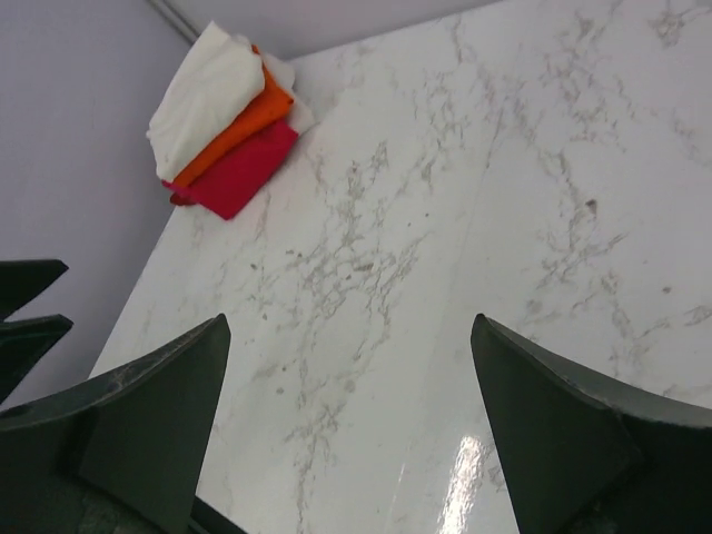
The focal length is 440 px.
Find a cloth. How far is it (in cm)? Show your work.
Position in the image: (218, 78)
Edge pixels: (156, 163), (245, 44)
Apparent size = √((245 - 156)² + (163 - 44)²) = 149 px
Actual size ≈ 20.8 cm
Depth = focal length · actual size / apparent size = 440 · 20.8 / 149 = 61.4 cm
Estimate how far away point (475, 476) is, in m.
0.35
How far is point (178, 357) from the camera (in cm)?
10.8
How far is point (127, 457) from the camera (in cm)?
8.4
